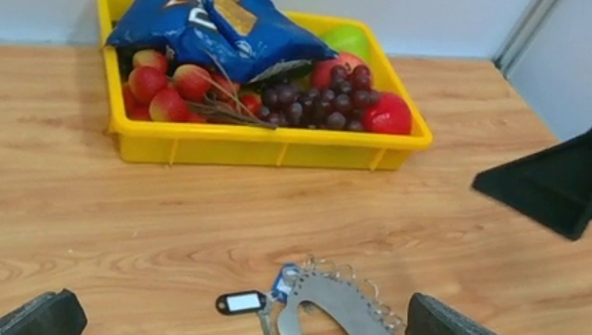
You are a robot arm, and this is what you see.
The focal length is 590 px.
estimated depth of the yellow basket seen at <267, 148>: 65 centimeters
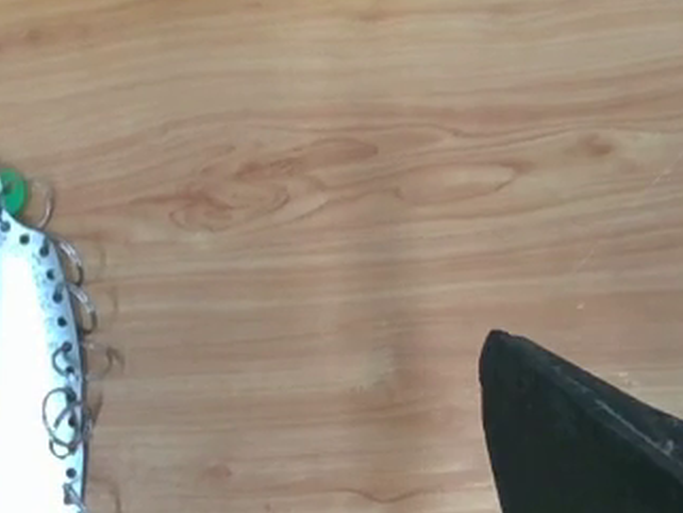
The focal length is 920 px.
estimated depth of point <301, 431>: 34 centimeters
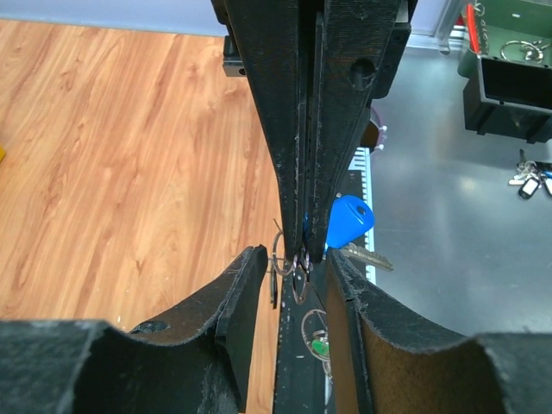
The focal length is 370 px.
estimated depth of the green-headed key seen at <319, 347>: 48 centimeters
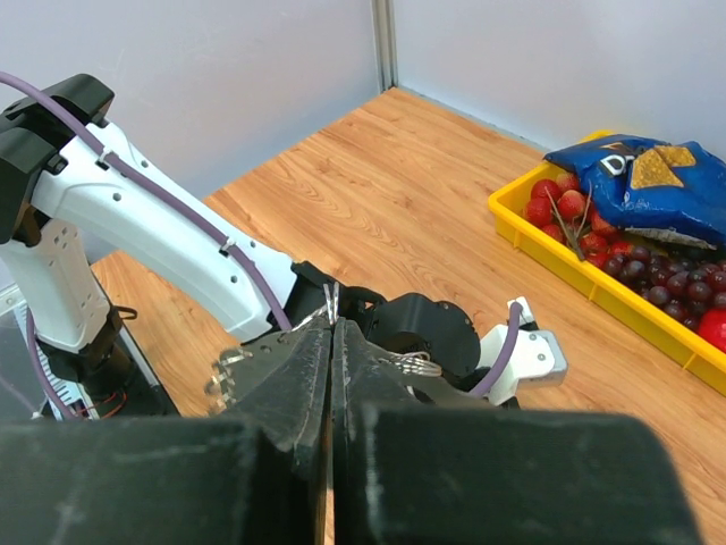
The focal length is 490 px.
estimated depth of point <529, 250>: 69 centimeters
